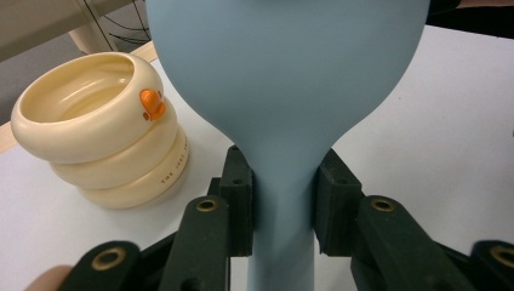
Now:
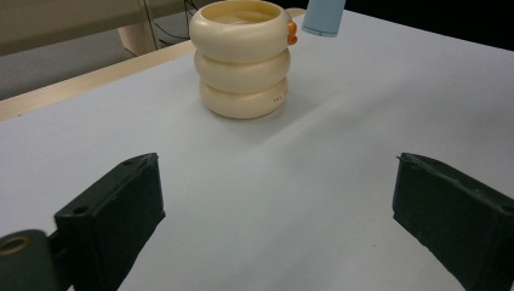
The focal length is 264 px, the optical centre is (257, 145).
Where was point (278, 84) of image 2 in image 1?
[161, 161]
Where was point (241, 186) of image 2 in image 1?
out of view
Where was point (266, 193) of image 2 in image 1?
out of view
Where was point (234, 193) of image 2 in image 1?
out of view
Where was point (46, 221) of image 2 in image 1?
out of view
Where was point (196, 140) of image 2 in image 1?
[71, 249]
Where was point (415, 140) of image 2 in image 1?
hidden
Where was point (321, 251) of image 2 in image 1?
out of view
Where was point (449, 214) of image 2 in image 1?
on the gripper
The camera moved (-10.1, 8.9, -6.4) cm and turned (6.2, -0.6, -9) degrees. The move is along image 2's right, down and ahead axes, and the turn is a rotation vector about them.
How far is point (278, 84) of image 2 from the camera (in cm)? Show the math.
Match in image 1: (161, 161)
Lens distortion: small
Without the rotation = (161, 161) rotated by (-6.2, 0.6, 9) degrees = (160, 175)
Parallax in x = 160 - 278 = -118 px
Pixels from centre = 160 - 257 = -97 px
Depth = (focal length * move right - pixels from centre * move ahead) / parallax = (264 * (-10.1) - (-97) * (-6.4)) / (-118) = (-2666.4 - 620.8) / (-118) = -3287.2 / (-118) = 27.9 cm
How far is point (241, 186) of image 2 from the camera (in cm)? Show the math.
Match in image 1: out of view, so can't triangulate
Depth by eye ≈ 23.0 cm
